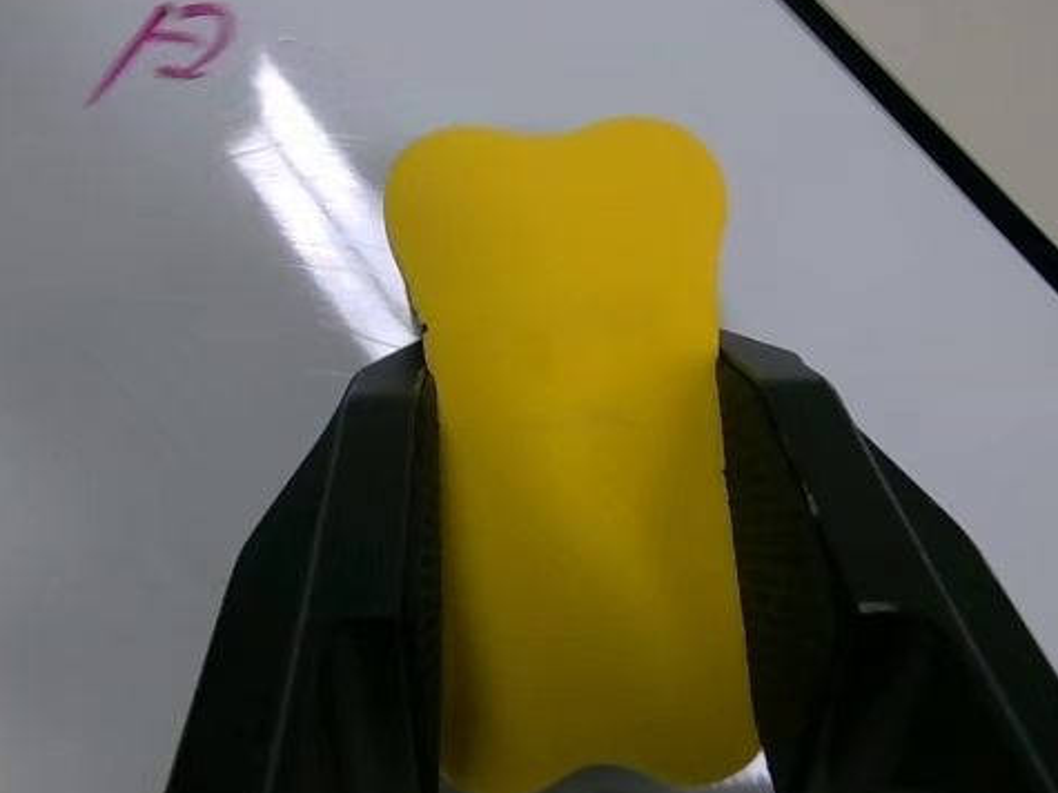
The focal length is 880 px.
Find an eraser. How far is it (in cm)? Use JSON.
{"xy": [566, 426], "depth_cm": 8.8}
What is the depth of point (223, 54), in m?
0.131
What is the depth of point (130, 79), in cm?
13.0
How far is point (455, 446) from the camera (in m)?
0.088
